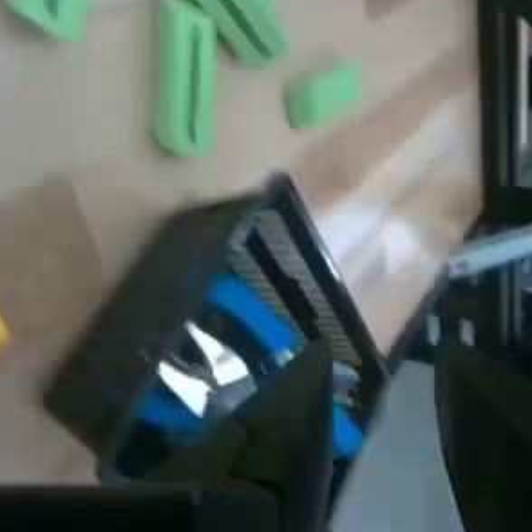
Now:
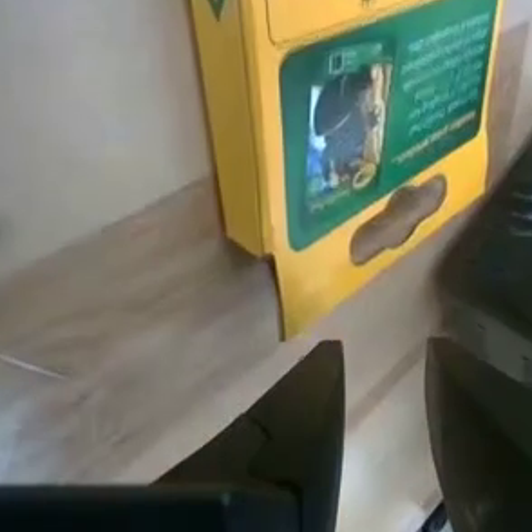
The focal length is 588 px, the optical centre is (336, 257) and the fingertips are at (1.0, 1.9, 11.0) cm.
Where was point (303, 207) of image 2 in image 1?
out of view
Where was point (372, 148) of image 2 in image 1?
out of view
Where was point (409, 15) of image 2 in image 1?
out of view
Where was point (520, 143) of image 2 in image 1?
[125, 260]
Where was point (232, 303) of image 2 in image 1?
out of view
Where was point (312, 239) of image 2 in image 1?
out of view
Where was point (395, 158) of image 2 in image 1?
out of view
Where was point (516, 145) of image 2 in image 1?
[118, 264]
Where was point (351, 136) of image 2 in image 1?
out of view
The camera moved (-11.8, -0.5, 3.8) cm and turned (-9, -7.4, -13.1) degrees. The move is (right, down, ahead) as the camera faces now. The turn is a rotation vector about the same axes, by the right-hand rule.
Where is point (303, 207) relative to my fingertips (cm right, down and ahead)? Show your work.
Same point in image 1: out of view, so can't triangulate
Depth by eye ≈ 9.7 cm
Right of the camera = (x - centre x) · depth / focal length = (303 - 336) · 9.7 / 588 = -0.5 cm
Down from the camera = (y - centre y) · depth / focal length = (207 - 257) · 9.7 / 588 = -0.8 cm
From the fingertips = (right, down, depth) - fingertips = (-0.5, -0.8, 9.7) - (1.0, 1.9, 11.0) = (-1.5, -2.7, -1.3) cm
Between the fingers? no
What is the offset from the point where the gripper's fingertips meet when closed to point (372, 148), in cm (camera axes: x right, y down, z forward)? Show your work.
Same point in image 1: out of view, so can't triangulate
Depth by eye ≈ 10.6 cm
Right of the camera = (x - centre x) · depth / focal length = (372 - 336) · 10.6 / 588 = 0.6 cm
Down from the camera = (y - centre y) · depth / focal length = (148 - 257) · 10.6 / 588 = -2.0 cm
From the fingertips = (right, down, depth) - fingertips = (0.6, -2.0, 10.6) - (1.0, 1.9, 11.0) = (-0.4, -3.9, -0.4) cm
Between the fingers? no
